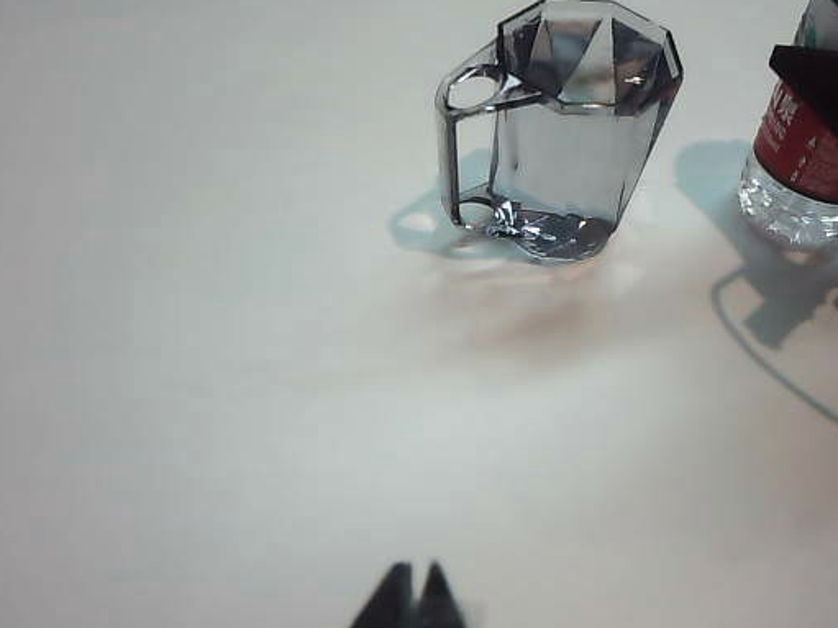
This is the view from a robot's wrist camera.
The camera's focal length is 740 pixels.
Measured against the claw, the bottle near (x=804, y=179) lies right.
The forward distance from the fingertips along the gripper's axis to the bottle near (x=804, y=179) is 28.3 centimetres.
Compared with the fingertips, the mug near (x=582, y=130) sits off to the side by 4.6 centimetres to the right.
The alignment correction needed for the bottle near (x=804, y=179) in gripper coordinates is 16.0 centimetres to the right and 4.8 centimetres down.
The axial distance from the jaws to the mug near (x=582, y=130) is 23.8 centimetres.
